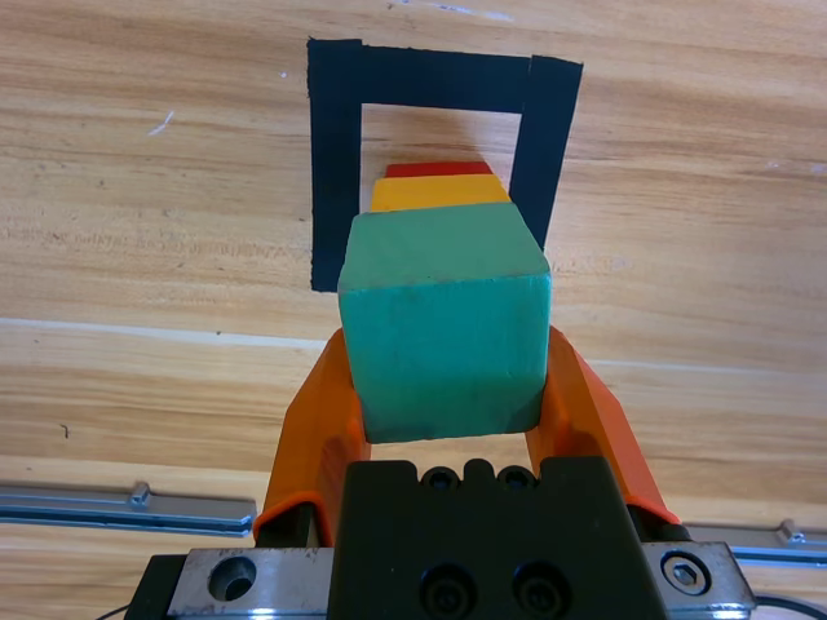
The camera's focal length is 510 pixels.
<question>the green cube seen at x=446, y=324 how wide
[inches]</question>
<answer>about 1.6 inches</answer>
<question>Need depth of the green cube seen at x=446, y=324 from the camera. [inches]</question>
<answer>about 3.9 inches</answer>
